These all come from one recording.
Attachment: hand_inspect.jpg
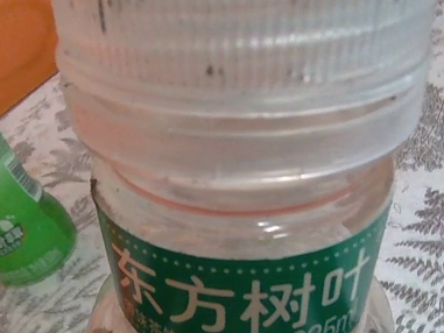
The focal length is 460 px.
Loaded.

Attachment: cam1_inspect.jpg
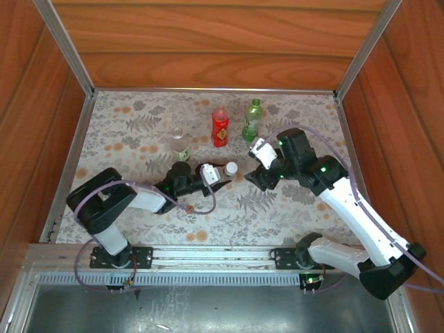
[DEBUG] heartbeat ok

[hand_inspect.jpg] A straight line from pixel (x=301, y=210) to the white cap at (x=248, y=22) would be 0.025 m long.
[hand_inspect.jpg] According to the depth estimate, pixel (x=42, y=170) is 0.445 m from the camera.
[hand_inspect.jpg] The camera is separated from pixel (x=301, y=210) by 0.061 m.
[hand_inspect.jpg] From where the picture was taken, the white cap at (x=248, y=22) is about 0.051 m away.
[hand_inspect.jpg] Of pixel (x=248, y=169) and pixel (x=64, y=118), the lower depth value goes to pixel (x=248, y=169).
